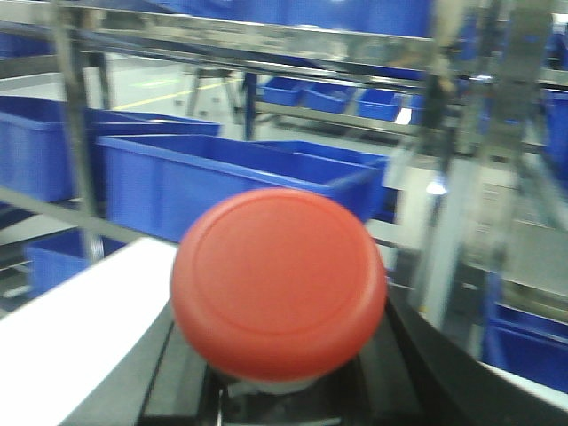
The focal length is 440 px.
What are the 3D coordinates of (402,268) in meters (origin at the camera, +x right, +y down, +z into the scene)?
(0.178, 0.103, 0.653)

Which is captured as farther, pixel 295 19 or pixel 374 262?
pixel 295 19

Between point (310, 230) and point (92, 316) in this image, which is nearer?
point (310, 230)

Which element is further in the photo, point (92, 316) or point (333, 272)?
point (92, 316)

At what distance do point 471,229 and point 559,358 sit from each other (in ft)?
2.05

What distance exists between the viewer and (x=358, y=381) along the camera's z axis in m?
0.08

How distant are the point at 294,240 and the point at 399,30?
94.1cm

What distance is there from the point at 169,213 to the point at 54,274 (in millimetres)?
671

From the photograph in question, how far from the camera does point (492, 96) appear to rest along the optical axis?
0.55 metres

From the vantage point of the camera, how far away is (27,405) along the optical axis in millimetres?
428

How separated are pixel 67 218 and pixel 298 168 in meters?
0.52

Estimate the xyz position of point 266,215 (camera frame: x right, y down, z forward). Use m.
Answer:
(-0.003, 0.003, 0.086)

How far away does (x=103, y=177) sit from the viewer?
0.91 meters

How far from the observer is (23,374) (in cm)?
46.1

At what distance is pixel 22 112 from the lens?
4.269 feet

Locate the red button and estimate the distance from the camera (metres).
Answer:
(277, 280), 0.076 metres

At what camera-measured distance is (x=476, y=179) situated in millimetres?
592

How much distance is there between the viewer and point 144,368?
8.2 centimetres
